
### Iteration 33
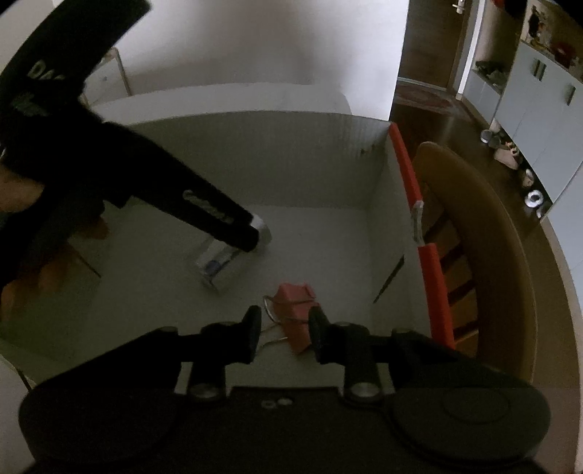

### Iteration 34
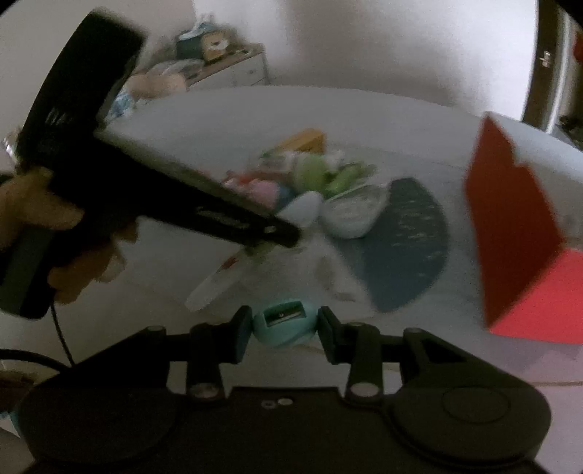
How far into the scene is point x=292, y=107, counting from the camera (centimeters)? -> 48.2 centimeters.
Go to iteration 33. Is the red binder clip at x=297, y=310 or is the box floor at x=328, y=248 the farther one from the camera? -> The box floor.
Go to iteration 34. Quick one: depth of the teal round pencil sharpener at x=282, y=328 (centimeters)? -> 11.9 centimeters.
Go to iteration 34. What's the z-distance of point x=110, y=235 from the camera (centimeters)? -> 13.7 centimeters.
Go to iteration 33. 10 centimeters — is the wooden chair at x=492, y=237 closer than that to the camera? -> No.
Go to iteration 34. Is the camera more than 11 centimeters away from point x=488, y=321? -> Yes.
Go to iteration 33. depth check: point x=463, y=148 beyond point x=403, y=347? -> Yes.
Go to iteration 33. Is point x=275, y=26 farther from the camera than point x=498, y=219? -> Yes.
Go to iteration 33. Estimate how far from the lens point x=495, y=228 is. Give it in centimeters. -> 23.6 centimeters.
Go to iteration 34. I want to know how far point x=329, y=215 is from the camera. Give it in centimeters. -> 24.6 centimeters.
